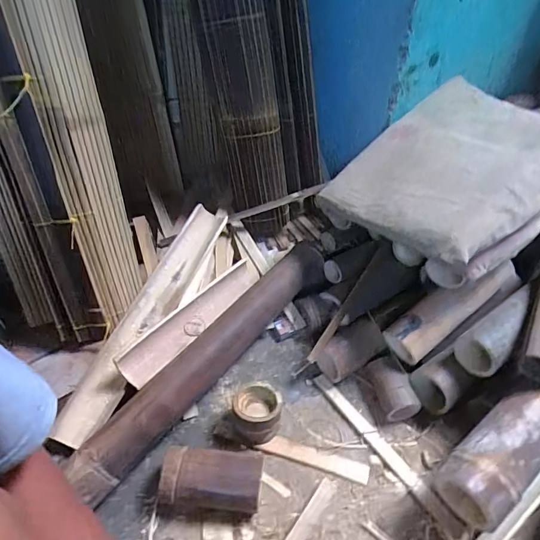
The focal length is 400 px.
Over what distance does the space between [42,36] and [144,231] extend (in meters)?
0.353

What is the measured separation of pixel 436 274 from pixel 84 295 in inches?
22.52

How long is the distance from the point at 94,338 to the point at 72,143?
1.009 ft

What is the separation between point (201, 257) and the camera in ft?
2.599

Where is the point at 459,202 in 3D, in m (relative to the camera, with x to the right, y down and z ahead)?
(0.277, -0.099, 0.592)

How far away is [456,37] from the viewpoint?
797 millimetres

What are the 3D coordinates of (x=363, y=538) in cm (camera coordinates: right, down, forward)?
(12.7, 36.5, 54.9)

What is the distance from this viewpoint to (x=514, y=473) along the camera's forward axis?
19.01 inches

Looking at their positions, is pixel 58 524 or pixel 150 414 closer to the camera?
pixel 58 524

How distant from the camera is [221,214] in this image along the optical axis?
835 millimetres

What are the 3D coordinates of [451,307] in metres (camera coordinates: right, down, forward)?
(0.300, 0.061, 0.666)

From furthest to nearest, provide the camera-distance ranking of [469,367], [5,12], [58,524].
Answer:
[469,367] > [5,12] > [58,524]

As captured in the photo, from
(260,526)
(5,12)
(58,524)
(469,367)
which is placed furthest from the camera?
(469,367)

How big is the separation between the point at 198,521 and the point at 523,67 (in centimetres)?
113.3

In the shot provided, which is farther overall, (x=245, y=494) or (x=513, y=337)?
(x=513, y=337)

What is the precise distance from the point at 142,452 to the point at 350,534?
0.312 m

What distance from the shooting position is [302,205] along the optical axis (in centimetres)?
89.8

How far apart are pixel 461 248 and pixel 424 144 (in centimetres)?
23.2

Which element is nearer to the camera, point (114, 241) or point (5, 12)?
point (5, 12)

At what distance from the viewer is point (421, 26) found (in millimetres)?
718

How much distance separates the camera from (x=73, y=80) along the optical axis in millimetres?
578

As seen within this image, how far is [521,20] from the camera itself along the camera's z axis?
2.838ft

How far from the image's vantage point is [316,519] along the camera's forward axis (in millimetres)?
558
